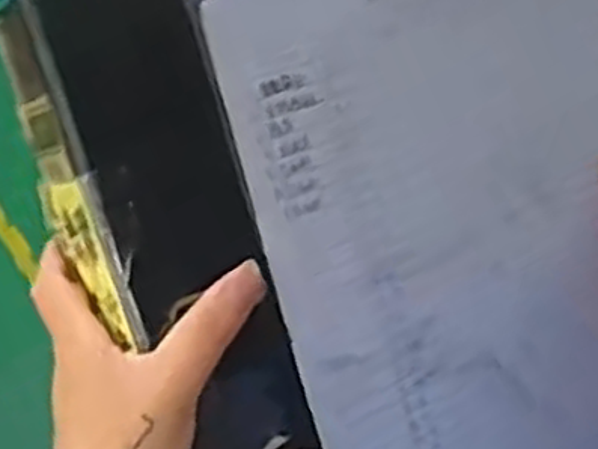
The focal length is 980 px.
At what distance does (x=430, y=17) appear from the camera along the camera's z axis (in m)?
0.437

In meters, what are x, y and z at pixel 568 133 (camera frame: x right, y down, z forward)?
(0.133, -0.045, 0.478)

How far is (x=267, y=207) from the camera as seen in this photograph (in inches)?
15.92

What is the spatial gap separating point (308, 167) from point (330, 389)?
0.312 ft

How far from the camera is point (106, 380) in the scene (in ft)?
1.267

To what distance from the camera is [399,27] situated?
43.0 cm

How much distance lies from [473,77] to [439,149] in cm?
3.9

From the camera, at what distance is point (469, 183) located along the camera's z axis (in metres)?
0.453

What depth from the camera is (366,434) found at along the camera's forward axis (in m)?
0.427

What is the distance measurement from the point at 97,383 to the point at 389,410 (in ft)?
0.423

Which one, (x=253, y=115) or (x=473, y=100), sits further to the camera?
(x=473, y=100)

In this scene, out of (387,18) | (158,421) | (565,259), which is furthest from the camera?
(565,259)

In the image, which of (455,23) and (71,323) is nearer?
(71,323)

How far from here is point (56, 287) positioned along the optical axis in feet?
1.378

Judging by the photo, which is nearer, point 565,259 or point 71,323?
point 71,323

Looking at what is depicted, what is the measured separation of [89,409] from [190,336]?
0.159 feet

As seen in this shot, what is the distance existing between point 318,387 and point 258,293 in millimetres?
54

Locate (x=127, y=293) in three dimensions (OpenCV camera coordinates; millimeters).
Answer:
(-66, 27, 388)

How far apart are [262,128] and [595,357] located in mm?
218

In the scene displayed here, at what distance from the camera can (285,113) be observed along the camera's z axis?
40.8cm

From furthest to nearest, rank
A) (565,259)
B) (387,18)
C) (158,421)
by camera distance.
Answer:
(565,259)
(387,18)
(158,421)

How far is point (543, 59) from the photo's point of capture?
0.471 metres

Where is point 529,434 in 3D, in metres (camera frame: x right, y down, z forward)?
(0.113, 0.103, 0.470)
